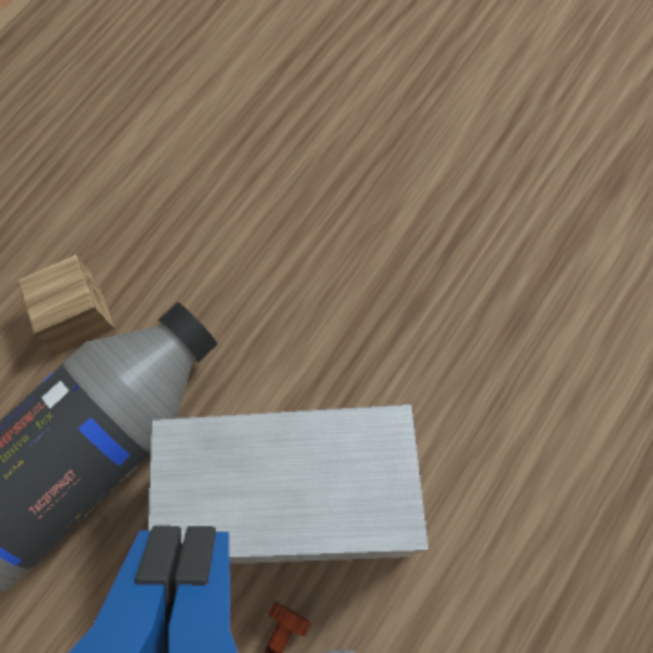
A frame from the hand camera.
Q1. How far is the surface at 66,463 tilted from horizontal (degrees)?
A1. 35°

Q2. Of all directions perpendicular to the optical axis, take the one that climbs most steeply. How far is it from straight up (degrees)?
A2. 69°

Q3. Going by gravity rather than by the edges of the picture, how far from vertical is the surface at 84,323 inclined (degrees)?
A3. 0°

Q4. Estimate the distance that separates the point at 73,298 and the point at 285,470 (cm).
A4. 15.6 centimetres

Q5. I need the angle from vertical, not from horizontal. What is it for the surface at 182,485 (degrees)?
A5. 90°

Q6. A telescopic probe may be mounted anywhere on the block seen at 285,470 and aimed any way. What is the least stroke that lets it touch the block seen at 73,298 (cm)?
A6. 8.6 centimetres

